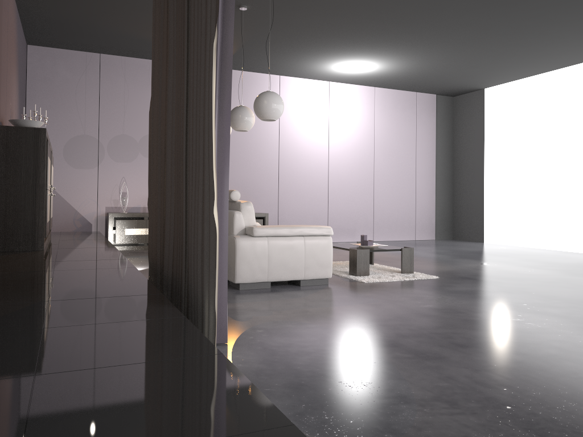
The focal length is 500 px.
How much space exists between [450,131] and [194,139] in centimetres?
901

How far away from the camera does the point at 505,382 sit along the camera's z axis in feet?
7.01

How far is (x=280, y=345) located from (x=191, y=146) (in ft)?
3.73

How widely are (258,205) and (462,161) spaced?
176 inches

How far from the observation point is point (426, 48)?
7.30 metres

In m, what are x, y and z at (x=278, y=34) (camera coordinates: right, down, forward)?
(-0.17, -2.14, 6.78)

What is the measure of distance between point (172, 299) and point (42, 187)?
86.0 inches

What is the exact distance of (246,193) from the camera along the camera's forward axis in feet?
28.6

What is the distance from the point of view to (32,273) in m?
3.04

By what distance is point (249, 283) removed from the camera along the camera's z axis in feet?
14.0

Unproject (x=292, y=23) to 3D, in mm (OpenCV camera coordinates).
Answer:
(18, -2145, 6359)

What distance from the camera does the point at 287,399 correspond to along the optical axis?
192 centimetres

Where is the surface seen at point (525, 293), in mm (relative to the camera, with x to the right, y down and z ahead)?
(1973, 845, 4246)

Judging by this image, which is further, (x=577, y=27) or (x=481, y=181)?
(x=481, y=181)

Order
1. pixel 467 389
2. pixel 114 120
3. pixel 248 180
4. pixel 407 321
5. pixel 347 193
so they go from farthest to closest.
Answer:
1. pixel 347 193
2. pixel 248 180
3. pixel 114 120
4. pixel 407 321
5. pixel 467 389

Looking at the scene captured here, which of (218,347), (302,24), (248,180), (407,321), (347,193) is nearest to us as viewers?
(218,347)

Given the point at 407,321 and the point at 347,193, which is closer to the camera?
the point at 407,321

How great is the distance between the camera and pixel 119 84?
7873mm

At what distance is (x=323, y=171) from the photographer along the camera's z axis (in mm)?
9317

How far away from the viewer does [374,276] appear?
502 cm

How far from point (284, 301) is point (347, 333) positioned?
38.2 inches

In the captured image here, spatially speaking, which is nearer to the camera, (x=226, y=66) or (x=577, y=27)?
(x=226, y=66)

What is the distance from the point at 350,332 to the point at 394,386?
2.84 ft
